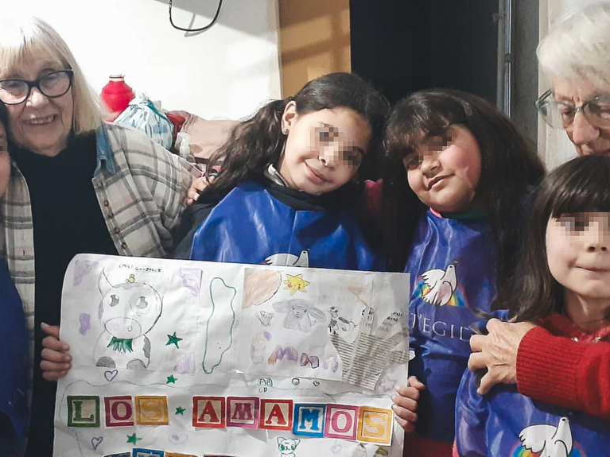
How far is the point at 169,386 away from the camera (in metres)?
1.05

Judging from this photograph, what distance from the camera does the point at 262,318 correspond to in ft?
3.43

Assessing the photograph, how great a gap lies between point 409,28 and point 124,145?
1701mm

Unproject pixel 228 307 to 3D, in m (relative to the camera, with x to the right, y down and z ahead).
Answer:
(-0.12, 0.12, 1.05)

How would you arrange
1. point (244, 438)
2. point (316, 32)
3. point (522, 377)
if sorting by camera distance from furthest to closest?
point (316, 32) > point (244, 438) > point (522, 377)

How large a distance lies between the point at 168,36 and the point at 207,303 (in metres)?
1.79

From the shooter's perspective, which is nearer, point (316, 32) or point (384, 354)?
point (384, 354)

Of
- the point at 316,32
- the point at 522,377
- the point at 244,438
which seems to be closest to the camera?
the point at 522,377

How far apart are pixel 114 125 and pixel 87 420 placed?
522 millimetres

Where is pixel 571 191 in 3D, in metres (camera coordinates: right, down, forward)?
(0.34, -0.05, 0.89)

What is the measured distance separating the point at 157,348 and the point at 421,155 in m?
0.50

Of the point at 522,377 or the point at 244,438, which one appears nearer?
the point at 522,377

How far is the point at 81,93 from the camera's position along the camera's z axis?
116 cm

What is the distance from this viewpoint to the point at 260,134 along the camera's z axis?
1205mm

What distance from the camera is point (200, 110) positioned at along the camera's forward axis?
2676mm

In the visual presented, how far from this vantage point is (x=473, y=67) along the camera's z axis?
7.49 feet

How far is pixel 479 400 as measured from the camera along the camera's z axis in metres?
0.95

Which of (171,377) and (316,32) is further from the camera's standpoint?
(316,32)

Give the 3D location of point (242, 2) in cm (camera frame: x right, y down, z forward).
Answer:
(-24, -87, 261)

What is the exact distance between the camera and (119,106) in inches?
84.5

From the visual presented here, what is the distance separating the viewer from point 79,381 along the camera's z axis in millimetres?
1052

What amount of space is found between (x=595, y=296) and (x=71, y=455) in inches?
31.3

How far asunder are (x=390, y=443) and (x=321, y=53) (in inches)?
63.0
